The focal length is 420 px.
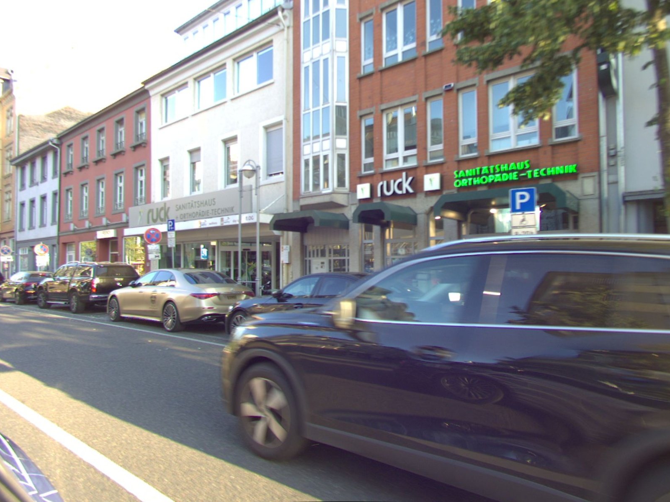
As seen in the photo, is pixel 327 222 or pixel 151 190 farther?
pixel 151 190

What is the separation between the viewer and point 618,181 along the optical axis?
317 inches

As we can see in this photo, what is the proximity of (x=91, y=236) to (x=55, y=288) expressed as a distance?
9.42 metres

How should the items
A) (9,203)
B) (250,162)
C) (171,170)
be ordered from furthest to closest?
(9,203) → (171,170) → (250,162)

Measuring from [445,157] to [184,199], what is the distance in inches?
476

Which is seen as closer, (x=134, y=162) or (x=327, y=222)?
(x=327, y=222)

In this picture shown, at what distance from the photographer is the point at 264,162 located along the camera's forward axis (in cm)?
1501

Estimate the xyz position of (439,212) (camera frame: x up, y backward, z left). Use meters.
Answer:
(0.82, -9.02, -2.27)

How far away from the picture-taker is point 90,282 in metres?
14.1

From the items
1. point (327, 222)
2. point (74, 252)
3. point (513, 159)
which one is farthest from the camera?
point (74, 252)

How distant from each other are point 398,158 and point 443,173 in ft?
4.79

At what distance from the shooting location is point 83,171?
2539 cm

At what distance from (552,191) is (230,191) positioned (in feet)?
32.8

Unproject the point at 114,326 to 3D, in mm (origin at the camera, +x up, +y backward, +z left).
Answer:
(-1912, -11051, 5722)

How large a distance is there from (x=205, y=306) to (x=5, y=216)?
36414 mm

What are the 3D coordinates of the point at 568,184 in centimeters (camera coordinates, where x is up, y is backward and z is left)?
(135, -856, -487)

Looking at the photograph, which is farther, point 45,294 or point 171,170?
point 171,170

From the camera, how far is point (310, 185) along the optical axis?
13935 mm

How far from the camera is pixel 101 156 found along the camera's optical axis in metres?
24.3

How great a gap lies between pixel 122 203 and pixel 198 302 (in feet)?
51.3

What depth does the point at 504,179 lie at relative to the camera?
30.6 ft

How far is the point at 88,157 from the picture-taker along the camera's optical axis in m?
25.4

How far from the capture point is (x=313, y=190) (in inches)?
502
